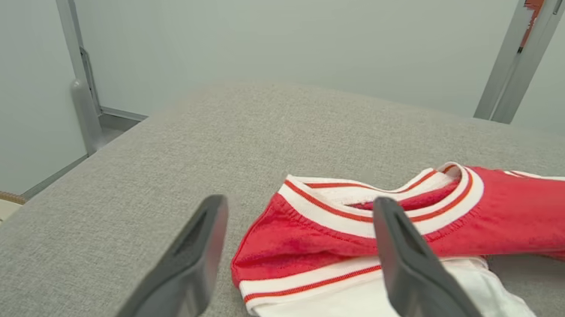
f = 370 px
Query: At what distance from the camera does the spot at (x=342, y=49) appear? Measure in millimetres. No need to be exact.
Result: about 799 millimetres
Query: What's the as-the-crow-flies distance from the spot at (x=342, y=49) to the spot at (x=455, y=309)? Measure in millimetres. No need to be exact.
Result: about 783 millimetres
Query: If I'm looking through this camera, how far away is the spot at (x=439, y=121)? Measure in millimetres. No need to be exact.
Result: about 444 millimetres
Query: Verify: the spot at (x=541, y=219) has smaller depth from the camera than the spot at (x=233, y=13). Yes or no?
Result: yes
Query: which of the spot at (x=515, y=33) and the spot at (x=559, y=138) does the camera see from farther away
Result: the spot at (x=515, y=33)
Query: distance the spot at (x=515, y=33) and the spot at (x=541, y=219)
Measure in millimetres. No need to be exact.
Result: about 599 millimetres
